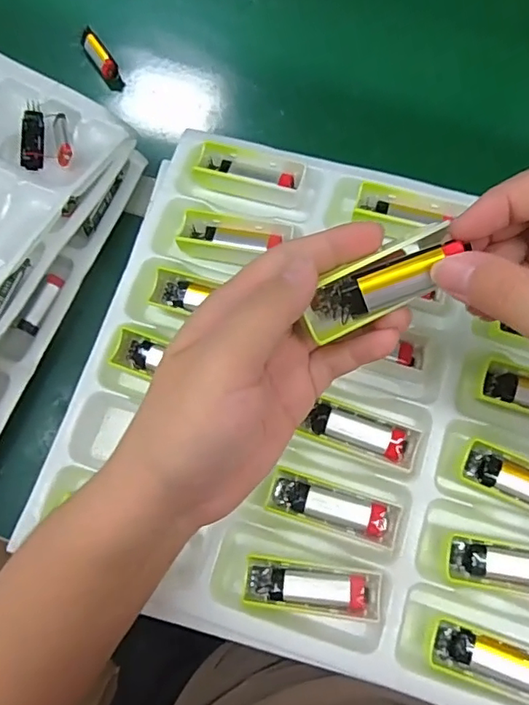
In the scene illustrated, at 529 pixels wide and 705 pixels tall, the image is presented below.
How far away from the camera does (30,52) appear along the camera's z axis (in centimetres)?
59.2

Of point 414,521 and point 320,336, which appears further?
point 414,521

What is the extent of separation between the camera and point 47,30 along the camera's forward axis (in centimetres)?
60.2

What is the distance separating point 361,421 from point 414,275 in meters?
0.13

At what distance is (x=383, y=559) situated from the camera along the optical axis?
0.31m

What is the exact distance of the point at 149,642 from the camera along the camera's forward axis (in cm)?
50.2

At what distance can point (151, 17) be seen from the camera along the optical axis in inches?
25.44

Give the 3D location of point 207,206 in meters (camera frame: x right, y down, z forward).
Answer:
(-0.041, -0.106, 0.387)

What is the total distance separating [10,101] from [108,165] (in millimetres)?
109

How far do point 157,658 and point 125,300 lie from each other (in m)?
0.35

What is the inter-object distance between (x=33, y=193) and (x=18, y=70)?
0.14 metres

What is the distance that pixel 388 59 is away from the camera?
70.5 centimetres

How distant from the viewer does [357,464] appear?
0.33m

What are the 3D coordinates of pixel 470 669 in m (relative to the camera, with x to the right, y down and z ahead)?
(0.115, 0.177, 0.300)

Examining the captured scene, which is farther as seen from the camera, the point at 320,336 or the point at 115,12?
the point at 115,12

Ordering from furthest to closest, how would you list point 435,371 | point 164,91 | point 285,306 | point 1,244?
point 164,91 > point 1,244 > point 435,371 > point 285,306

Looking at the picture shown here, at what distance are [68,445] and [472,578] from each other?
0.843 ft

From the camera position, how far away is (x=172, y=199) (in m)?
0.38

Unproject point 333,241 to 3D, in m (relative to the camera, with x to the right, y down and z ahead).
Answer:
(0.031, -0.050, 0.243)

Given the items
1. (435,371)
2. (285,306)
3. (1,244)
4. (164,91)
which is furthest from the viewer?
(164,91)

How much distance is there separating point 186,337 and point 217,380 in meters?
0.03

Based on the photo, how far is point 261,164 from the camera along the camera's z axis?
1.297ft

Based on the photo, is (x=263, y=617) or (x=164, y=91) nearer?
(x=263, y=617)
